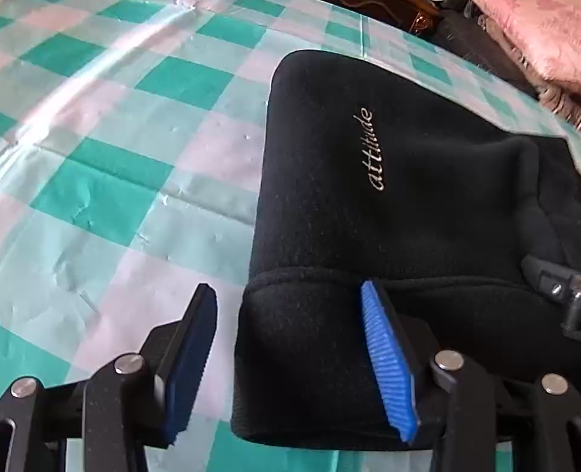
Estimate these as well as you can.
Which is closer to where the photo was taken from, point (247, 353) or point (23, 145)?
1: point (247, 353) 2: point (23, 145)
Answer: 1: point (247, 353)
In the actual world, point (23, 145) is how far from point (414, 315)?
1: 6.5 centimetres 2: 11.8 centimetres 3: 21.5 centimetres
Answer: 3: 21.5 centimetres
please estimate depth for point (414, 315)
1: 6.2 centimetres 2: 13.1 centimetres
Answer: 2: 13.1 centimetres
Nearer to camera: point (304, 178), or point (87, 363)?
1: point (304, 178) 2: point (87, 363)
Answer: 2: point (87, 363)
